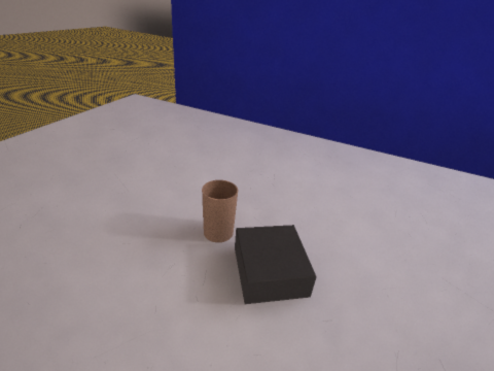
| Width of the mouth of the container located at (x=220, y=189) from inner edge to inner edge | 1.4 in |
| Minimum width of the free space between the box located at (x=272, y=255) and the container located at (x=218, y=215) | 0.5 in |
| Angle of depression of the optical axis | 33 degrees |
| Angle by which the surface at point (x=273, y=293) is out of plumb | 0 degrees |
